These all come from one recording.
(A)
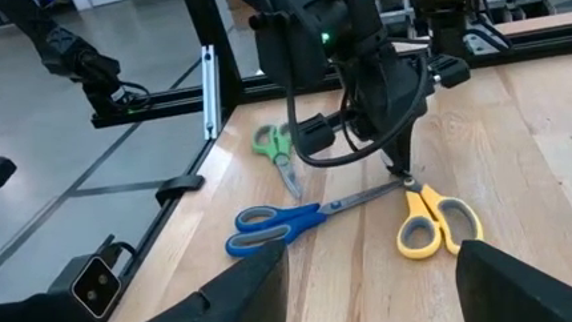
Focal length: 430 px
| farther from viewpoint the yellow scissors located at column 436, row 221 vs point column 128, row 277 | point column 128, row 277 |
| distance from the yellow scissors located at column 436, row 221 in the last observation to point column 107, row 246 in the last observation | 12.1 inches |
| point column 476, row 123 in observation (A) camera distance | 19.6 inches |
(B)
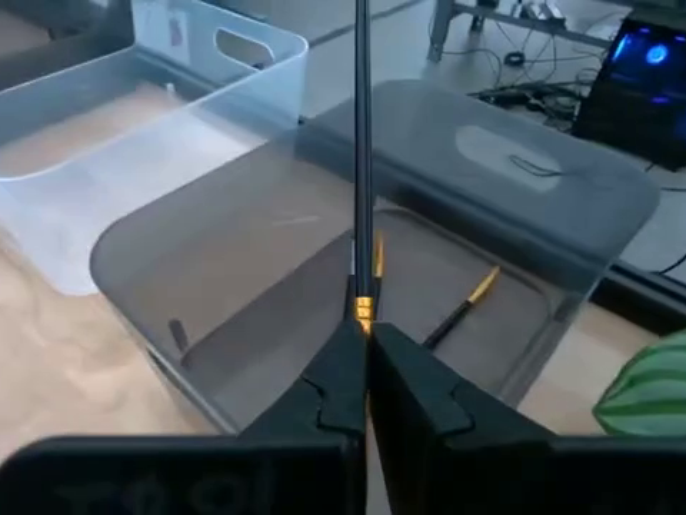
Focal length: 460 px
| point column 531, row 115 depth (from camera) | 93.1 inches |
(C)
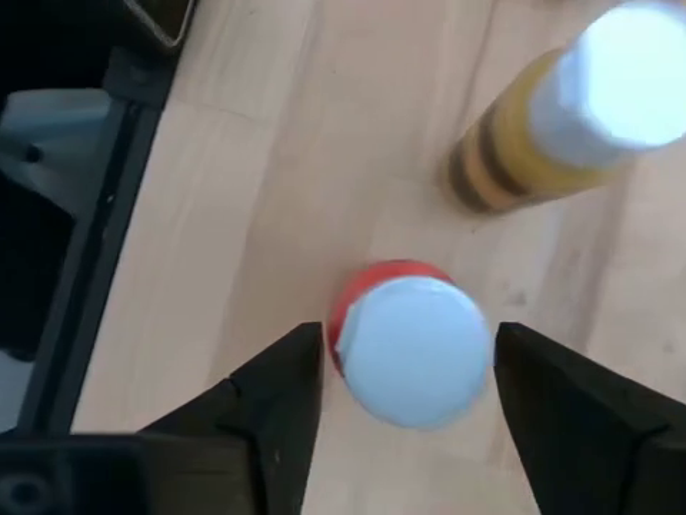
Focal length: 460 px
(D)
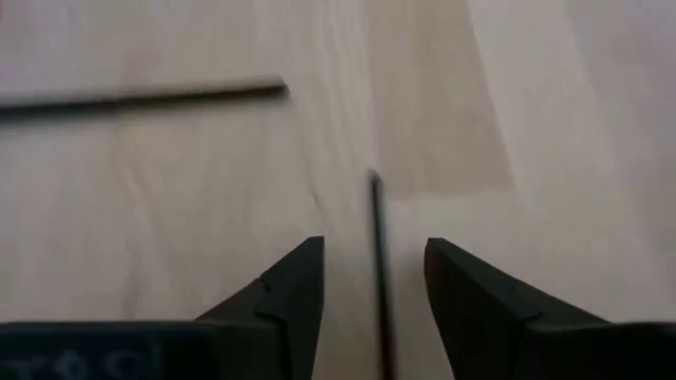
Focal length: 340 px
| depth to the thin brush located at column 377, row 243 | 4.5 inches |
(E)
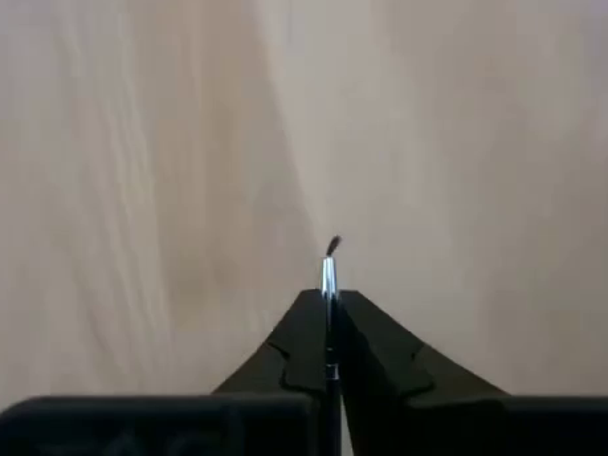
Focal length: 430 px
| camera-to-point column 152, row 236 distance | 5.6 inches |
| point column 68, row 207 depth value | 5.7 inches |
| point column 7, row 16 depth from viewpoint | 6.6 inches |
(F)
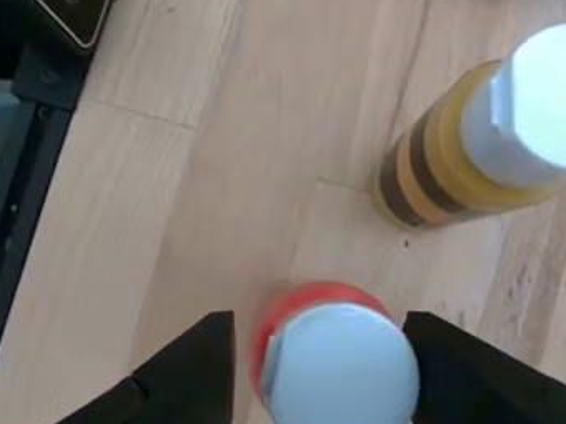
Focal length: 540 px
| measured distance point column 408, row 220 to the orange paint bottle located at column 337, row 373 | 3.4 inches |
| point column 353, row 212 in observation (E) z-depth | 5.9 inches |
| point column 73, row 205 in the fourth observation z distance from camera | 4.0 inches |
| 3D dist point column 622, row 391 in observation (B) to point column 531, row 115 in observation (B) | 97.3 inches |
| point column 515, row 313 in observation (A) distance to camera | 2.9 inches |
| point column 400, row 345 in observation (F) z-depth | 3.5 inches |
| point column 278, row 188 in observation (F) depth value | 7.1 inches |
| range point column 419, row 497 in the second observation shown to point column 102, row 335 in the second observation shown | 8.1 inches |
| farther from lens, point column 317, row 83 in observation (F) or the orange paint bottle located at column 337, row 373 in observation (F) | point column 317, row 83 in observation (F) |
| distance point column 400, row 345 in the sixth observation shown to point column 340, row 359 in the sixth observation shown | 0.4 inches |
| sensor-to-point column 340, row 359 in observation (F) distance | 3.4 inches |
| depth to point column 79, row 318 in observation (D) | 3.7 inches |
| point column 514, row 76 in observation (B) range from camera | 104.5 inches |
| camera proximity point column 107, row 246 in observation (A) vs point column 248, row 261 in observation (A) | point column 248, row 261 in observation (A) |
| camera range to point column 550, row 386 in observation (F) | 2.9 inches |
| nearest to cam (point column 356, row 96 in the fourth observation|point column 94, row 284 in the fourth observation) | point column 94, row 284 in the fourth observation |
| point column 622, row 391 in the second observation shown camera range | 6.6 inches |
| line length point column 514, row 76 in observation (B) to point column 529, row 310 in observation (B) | 109.6 inches |
